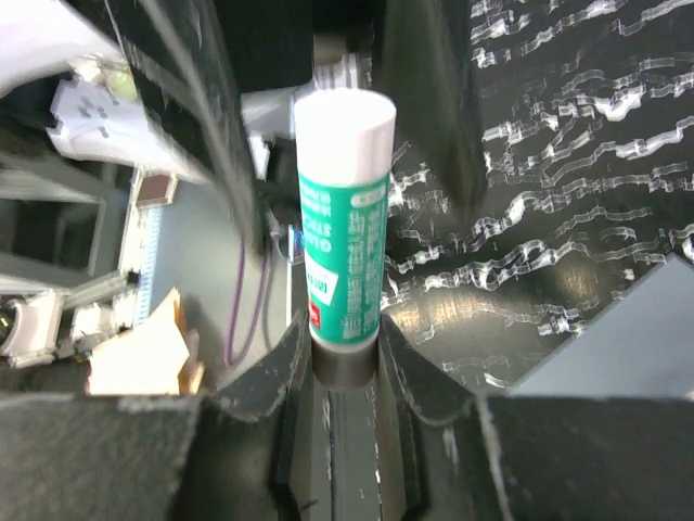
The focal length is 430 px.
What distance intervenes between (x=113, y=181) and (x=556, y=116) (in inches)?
98.03

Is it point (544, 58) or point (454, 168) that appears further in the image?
point (544, 58)

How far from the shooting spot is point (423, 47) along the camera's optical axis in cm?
11.2

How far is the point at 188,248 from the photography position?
0.754 m

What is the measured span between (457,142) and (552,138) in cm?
39.8

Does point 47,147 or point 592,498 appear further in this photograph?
point 47,147

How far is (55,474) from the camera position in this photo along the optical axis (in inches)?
1.21

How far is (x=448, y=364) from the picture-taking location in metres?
0.439

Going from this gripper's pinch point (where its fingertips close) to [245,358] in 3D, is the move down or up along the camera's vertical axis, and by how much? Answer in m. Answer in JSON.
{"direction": "down", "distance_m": 0.112}

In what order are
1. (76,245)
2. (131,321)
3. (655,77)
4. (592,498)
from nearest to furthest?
(592,498)
(655,77)
(131,321)
(76,245)

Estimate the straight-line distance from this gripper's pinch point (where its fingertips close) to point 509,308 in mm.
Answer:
316

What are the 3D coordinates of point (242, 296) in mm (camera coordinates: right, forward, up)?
(-164, 639, -48)

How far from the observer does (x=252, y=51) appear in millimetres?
141

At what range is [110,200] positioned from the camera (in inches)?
90.71

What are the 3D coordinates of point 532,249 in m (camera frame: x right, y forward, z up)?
(0.182, 0.425, 0.016)

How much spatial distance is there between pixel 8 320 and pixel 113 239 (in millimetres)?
1513

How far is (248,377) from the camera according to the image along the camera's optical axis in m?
0.090

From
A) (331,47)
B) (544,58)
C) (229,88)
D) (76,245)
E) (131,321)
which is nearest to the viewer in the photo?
(229,88)

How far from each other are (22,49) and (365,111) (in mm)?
313

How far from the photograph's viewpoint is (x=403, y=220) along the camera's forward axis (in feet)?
1.704

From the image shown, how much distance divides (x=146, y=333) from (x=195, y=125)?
64.2 cm

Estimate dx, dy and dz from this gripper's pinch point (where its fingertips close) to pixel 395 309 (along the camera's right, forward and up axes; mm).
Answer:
(52, 343, -32)

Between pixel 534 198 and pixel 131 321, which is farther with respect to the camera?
pixel 131 321

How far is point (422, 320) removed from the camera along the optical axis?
470 mm

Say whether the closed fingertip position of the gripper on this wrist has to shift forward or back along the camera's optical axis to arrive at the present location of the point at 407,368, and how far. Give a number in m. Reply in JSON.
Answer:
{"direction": "back", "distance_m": 0.055}

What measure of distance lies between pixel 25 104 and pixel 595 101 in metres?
0.533

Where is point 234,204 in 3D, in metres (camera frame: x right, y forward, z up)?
(-0.027, 0.097, 0.014)
